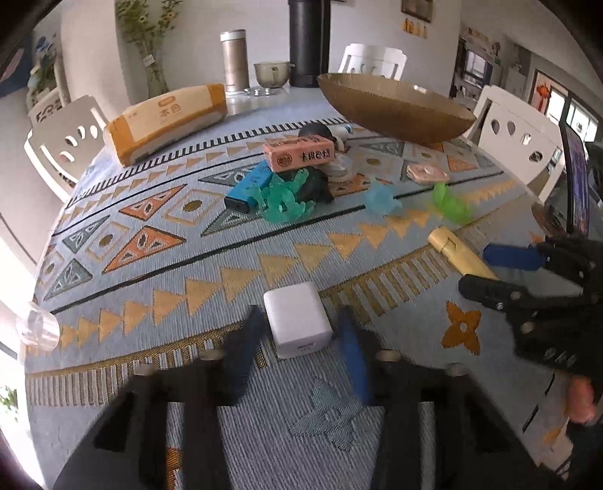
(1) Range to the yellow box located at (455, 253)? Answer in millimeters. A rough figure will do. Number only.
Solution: 146
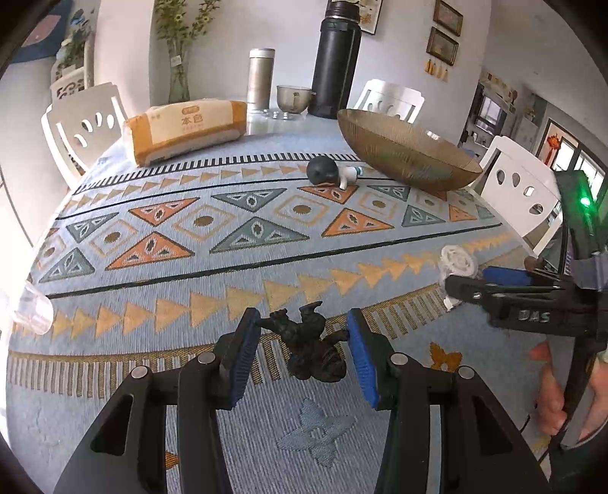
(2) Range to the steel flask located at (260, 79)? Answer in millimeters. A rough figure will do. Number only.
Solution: 493
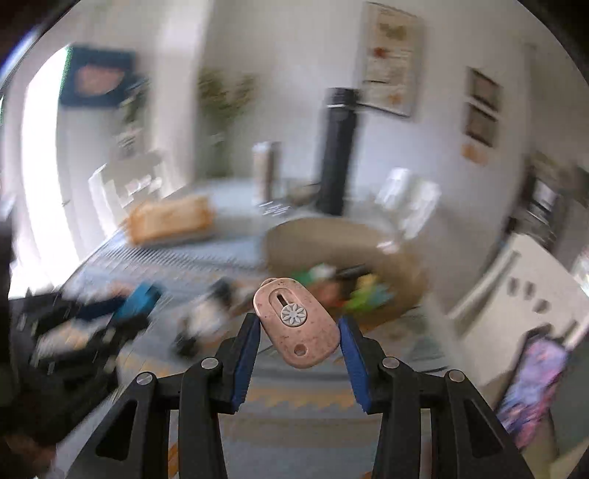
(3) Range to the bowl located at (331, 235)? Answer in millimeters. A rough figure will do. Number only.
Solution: 450
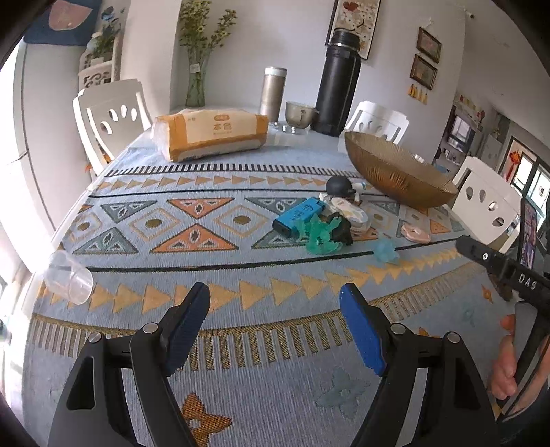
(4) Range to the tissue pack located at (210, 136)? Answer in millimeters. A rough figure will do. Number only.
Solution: 319
